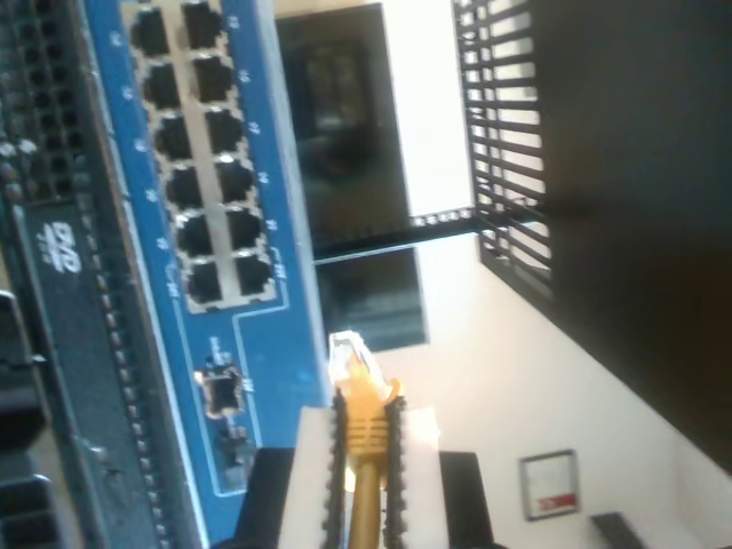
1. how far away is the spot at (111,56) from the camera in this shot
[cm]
18.7 cm
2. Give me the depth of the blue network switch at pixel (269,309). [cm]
21.0 cm
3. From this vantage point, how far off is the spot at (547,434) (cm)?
455.9 cm
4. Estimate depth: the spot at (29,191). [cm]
18.3 cm
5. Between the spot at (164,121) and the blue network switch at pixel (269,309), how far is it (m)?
0.061 m
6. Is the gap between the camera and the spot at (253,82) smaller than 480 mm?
yes
